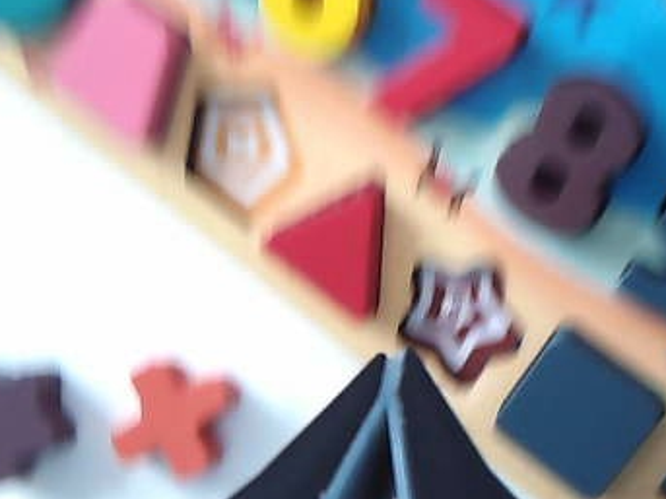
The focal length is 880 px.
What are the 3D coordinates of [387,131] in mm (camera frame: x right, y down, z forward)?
(14, -31, 228)

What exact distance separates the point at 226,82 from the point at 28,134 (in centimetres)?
6.6

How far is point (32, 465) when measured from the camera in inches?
10.46

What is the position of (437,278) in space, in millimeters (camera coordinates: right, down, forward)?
(28, 8, 236)

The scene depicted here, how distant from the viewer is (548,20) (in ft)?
0.677

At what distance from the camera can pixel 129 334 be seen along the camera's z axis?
10.45 inches

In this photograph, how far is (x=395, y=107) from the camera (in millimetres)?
218

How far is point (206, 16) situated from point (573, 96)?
0.103m

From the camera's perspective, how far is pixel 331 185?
0.238m

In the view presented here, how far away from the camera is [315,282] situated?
238mm

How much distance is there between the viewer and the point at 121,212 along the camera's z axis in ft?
0.870

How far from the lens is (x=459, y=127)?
22.0cm

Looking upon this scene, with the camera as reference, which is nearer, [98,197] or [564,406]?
[564,406]

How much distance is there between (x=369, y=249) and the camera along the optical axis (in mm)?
230

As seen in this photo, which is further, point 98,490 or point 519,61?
point 98,490

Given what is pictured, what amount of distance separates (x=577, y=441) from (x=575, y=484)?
0.011 meters

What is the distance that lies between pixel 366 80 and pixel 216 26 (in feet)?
0.148

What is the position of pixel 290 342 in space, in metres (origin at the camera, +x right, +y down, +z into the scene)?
(-0.012, 0.026, 0.255)

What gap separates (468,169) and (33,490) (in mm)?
157

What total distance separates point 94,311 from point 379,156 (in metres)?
0.098
